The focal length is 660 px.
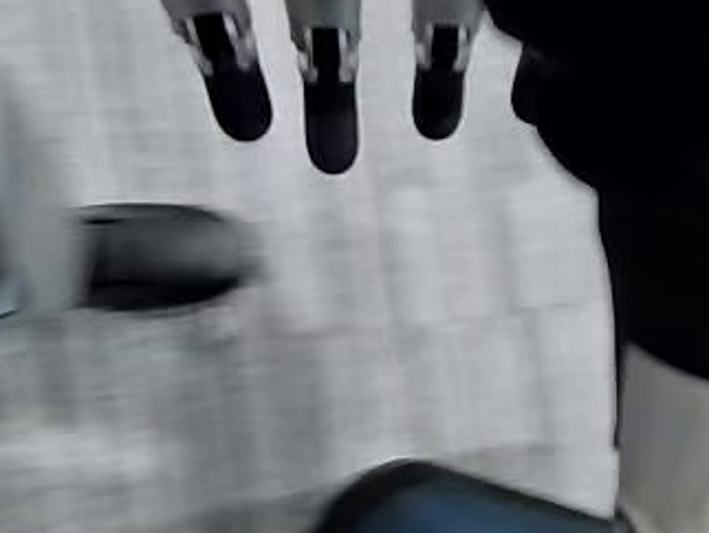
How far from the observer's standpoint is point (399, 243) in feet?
1.763

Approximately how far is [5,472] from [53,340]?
0.284 feet

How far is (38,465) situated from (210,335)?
134 millimetres

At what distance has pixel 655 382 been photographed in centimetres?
6.6

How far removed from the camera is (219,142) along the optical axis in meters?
0.489

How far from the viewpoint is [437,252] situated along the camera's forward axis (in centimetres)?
54.7

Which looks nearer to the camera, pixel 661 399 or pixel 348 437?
pixel 661 399

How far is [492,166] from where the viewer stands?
56.9 cm

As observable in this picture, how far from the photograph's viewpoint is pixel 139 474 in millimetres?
461

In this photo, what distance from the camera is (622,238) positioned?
6.2cm

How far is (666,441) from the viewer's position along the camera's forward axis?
69 mm

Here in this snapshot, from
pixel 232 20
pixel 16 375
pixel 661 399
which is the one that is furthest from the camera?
pixel 16 375

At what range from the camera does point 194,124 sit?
0.484 meters

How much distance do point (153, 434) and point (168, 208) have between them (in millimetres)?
156

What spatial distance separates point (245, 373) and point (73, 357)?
0.114m

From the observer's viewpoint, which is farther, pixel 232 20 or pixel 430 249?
pixel 430 249

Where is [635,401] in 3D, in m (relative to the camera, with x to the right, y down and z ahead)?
(0.031, 0.015, 0.071)

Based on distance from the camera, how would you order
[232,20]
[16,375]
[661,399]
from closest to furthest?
1. [661,399]
2. [232,20]
3. [16,375]

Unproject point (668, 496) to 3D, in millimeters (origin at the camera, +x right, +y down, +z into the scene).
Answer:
(35, 26, 72)

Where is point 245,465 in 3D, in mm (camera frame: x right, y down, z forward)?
(-78, 144, 485)

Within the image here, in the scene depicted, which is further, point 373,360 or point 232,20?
point 373,360

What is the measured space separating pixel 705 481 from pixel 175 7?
0.130m

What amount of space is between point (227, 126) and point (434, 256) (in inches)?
14.93
